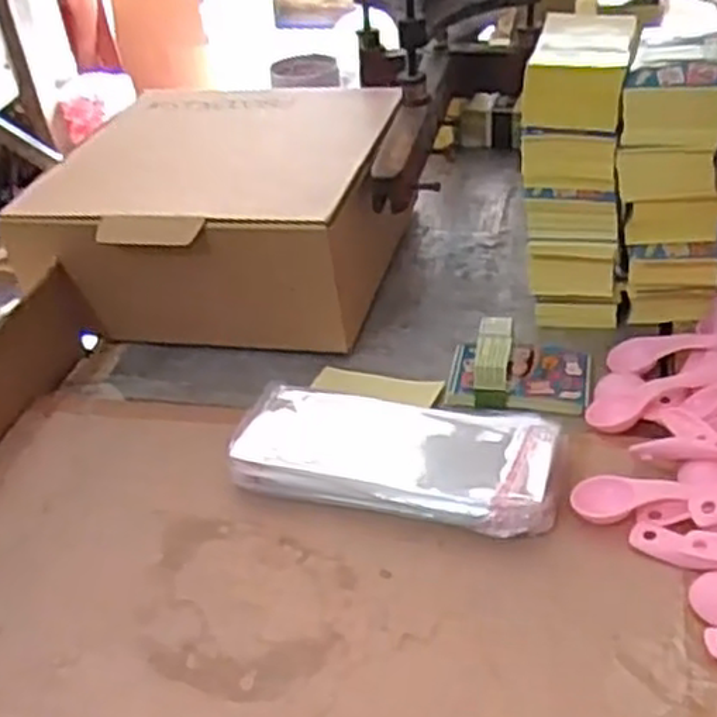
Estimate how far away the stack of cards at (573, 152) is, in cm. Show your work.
Opposite edges: (582, 13), (563, 329)
Actual size ≈ 22.3 cm
Size in the image = √((582 - 563)² + (329 - 13)²) = 317 px
Focal length ≈ 890 px
Distance = focal length × actual size / size in the image = 890 × 22.3 / 317 = 62.6 cm
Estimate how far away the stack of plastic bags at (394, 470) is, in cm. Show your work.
Opposite edges: (230, 443), (554, 481)
Actual size ≈ 19.6 cm
Size in the image = √((554 - 230)² + (481 - 443)²) = 326 px
Distance = focal length × actual size / size in the image = 890 × 19.6 / 326 = 53.5 cm
